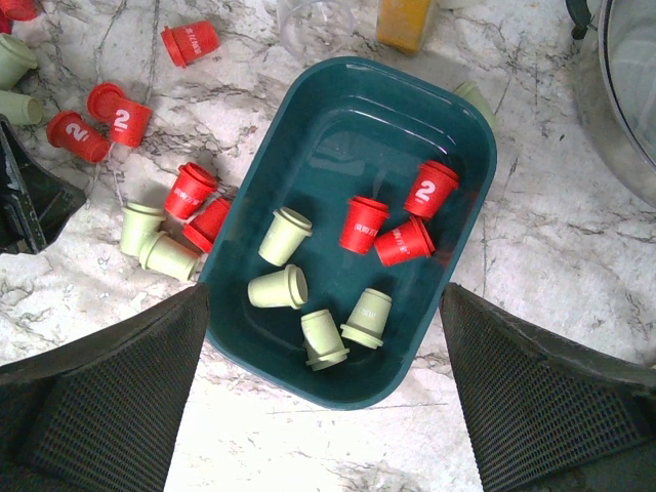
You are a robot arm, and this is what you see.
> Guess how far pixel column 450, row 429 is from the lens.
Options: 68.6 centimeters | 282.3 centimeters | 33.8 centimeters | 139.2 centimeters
33.8 centimeters
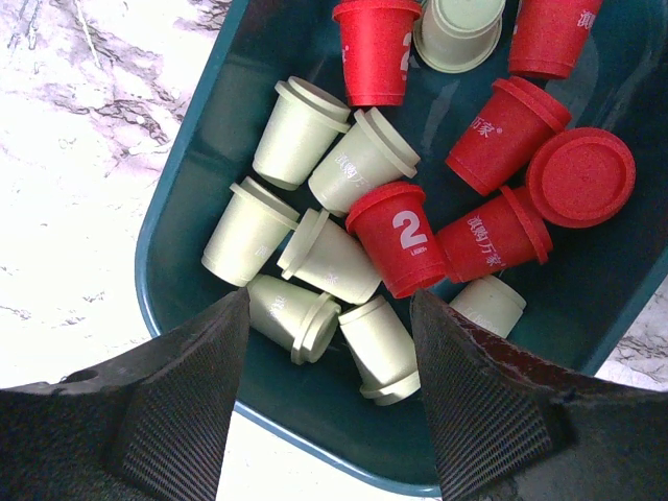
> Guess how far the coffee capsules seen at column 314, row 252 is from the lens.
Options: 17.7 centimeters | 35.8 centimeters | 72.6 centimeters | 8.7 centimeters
17.7 centimeters
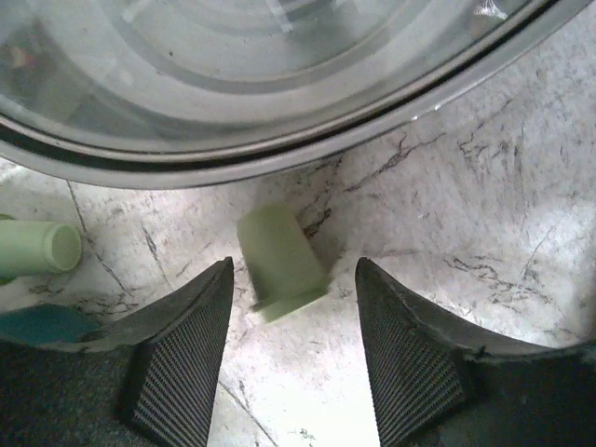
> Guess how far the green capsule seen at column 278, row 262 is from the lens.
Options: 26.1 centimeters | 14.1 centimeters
14.1 centimeters
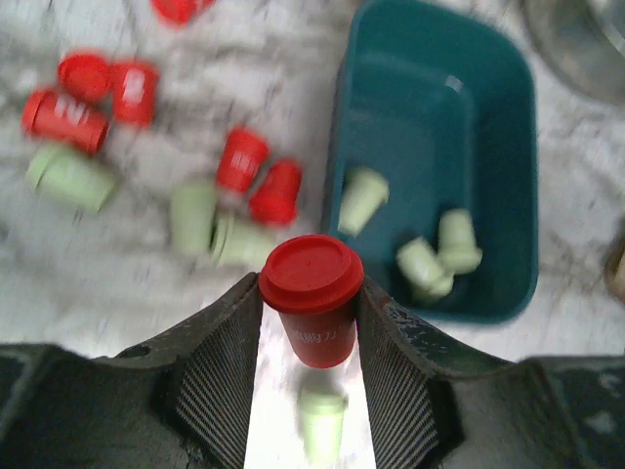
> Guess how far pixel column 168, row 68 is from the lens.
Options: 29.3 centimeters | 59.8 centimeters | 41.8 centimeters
29.3 centimeters
